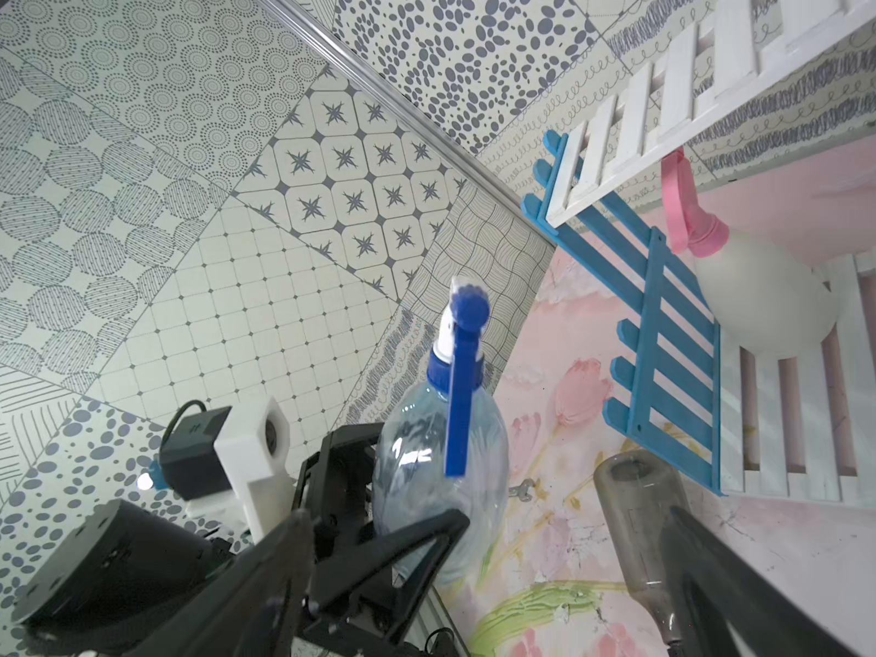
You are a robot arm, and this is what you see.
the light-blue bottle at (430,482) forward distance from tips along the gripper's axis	7.8 centimetres
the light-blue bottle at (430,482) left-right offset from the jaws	Left: 2.9 centimetres
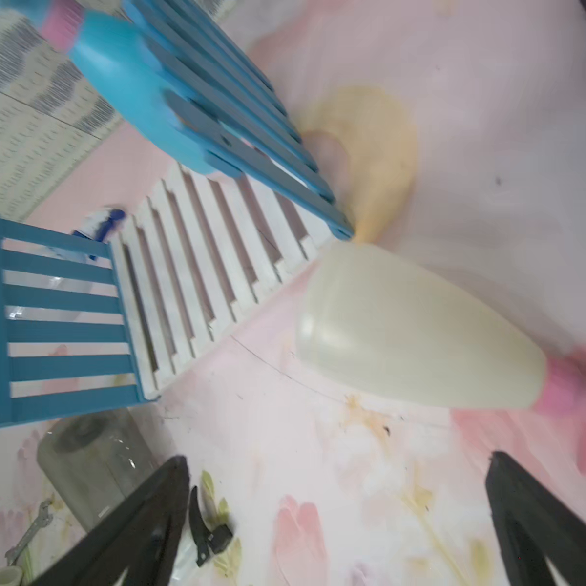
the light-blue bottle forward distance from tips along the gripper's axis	20.3 centimetres
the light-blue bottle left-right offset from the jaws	Left: 15.9 centimetres
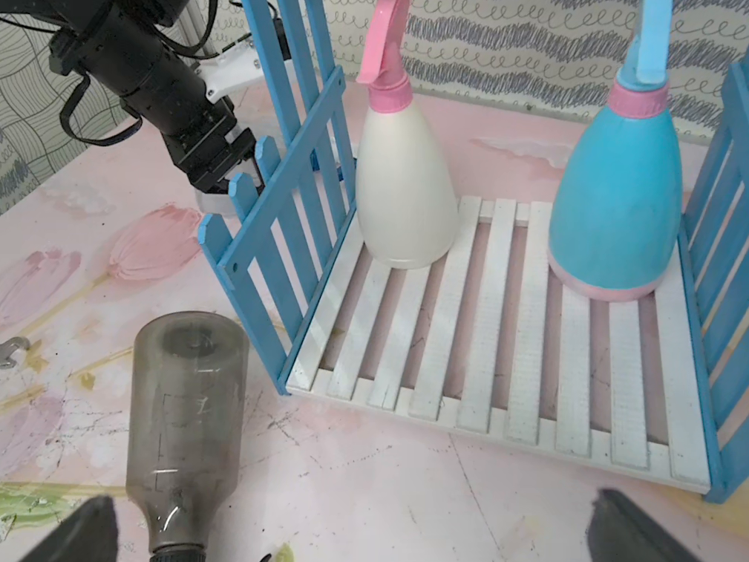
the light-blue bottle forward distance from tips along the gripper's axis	23.3 centimetres
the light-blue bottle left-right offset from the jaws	Right: 16.9 centimetres
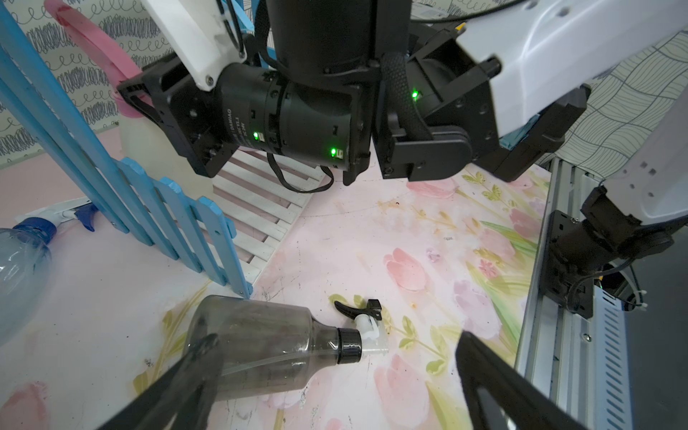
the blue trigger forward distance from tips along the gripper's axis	21.1 centimetres
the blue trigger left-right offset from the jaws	Left: 32.5 centimetres
